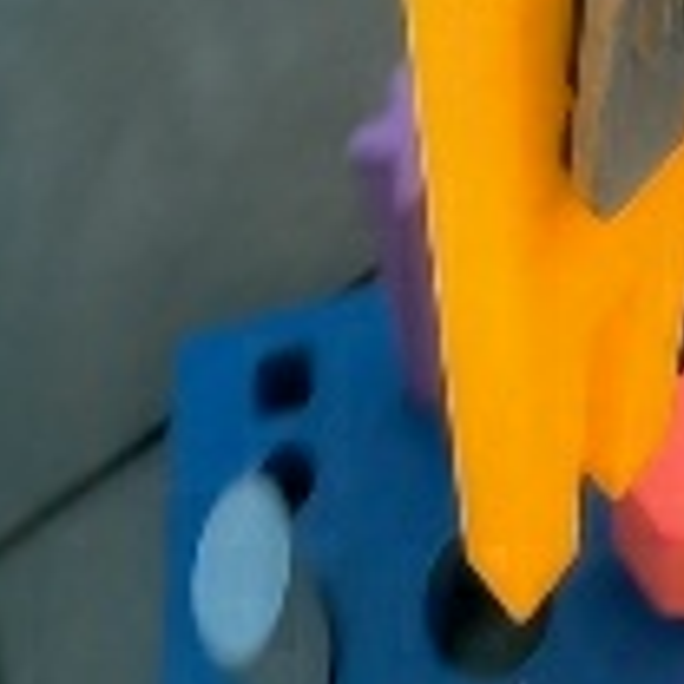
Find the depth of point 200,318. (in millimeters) Seen from the camera, point 200,318 lies at a depth of 459 mm.
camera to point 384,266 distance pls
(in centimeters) From the lens, point 384,266 is about 33.4 cm away.
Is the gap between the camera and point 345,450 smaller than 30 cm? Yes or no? no
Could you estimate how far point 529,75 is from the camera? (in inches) In this image, the depth of point 529,75 is roughly 4.7 in.
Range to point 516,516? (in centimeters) Seen from the camera, point 516,516 lies at a depth of 19.0 cm.
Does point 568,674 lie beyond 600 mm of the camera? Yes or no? no
